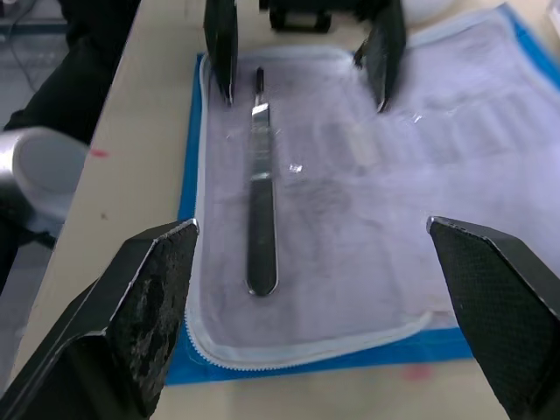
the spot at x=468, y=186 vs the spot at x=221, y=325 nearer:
the spot at x=221, y=325
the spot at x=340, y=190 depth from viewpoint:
134 mm
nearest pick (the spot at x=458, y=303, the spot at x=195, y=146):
the spot at x=458, y=303
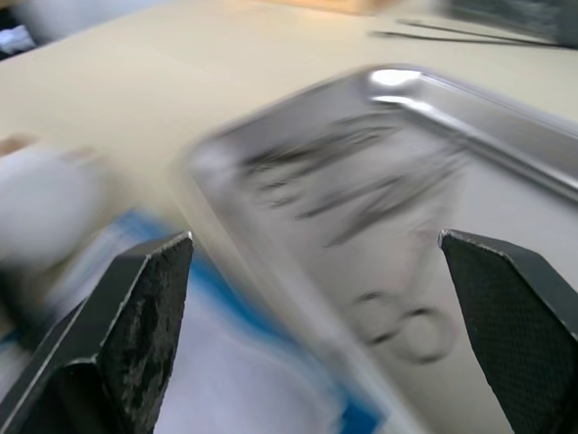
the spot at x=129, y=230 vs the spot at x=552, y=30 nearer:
the spot at x=129, y=230
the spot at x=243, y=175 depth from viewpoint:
253 mm
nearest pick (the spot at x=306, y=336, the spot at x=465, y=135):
the spot at x=306, y=336
